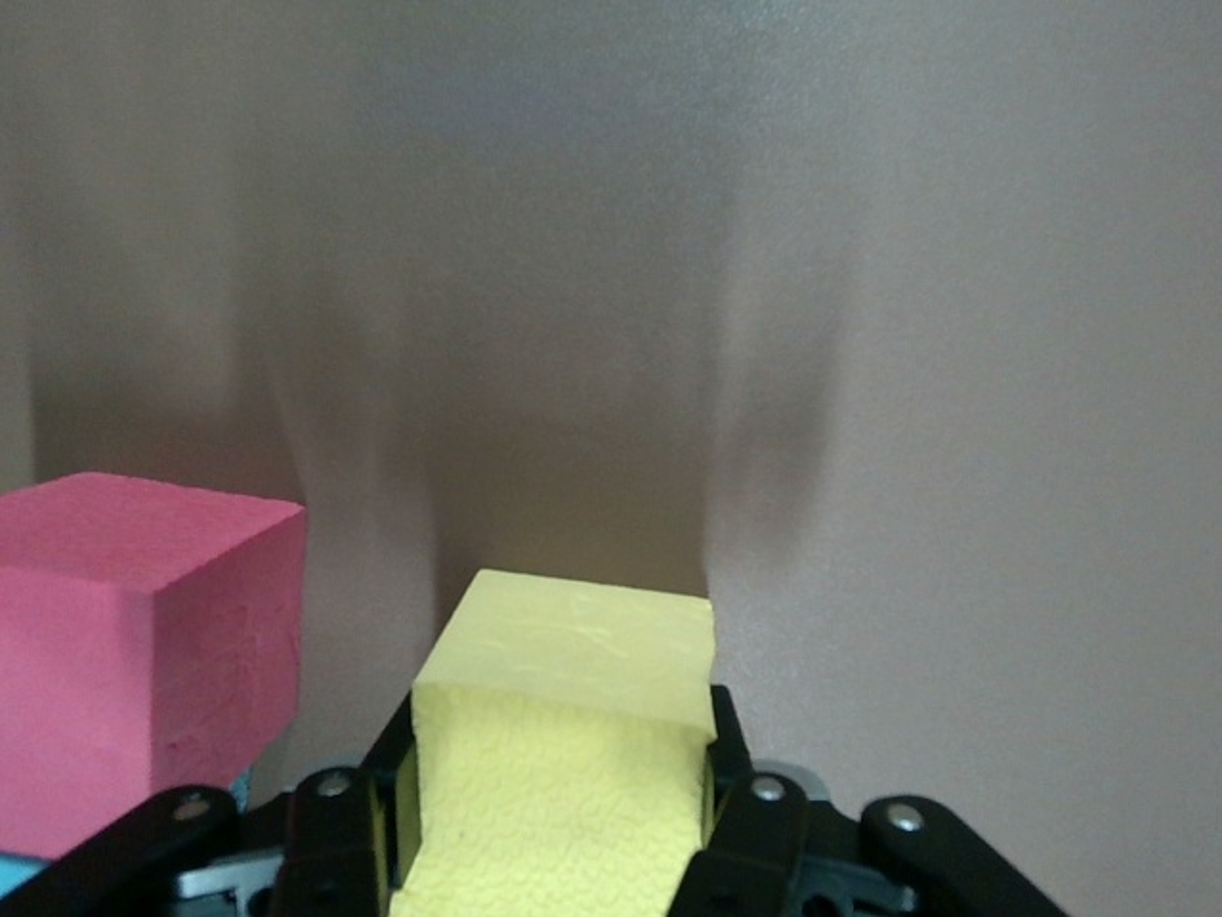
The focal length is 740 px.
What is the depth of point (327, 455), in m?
0.18
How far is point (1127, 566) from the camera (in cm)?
18.3
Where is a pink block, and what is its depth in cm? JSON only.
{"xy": [149, 597], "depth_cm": 13.1}
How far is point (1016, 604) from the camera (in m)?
0.19
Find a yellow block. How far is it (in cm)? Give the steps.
Position in the image: (562, 711)
Endpoints: (416, 741), (703, 769)
Size in the image = √((703 - 416)² + (769 - 741)²) = 288 px
Actual size ≈ 5.1 cm
Distance = focal length · actual size / size in the image = 740 · 5.1 / 288 = 13.1 cm
